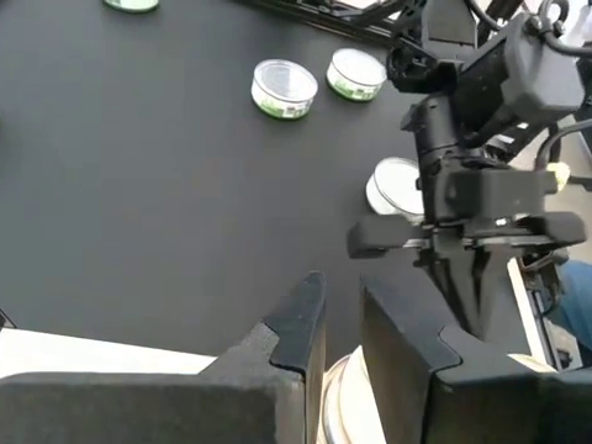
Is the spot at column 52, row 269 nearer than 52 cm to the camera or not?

yes

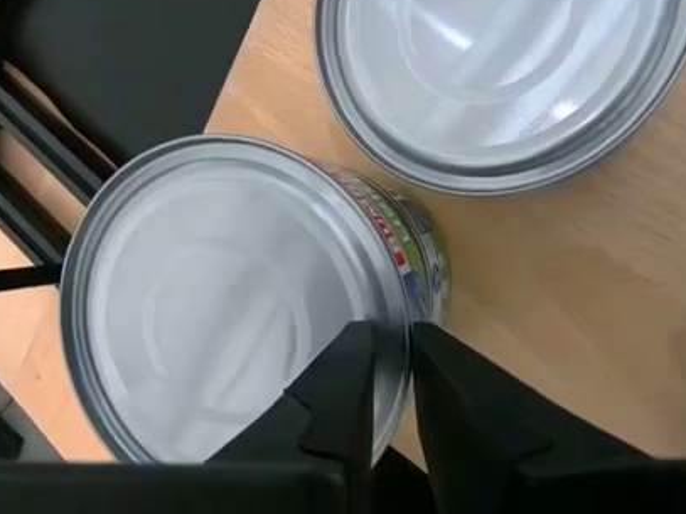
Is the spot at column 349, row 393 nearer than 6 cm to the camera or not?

no

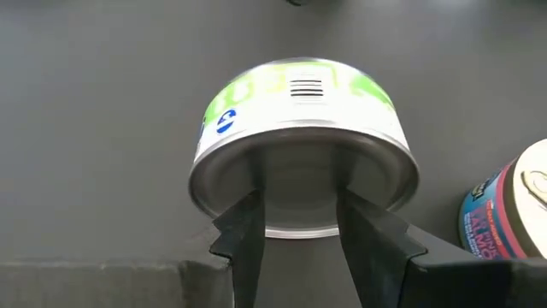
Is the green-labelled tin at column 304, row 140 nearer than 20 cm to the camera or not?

yes

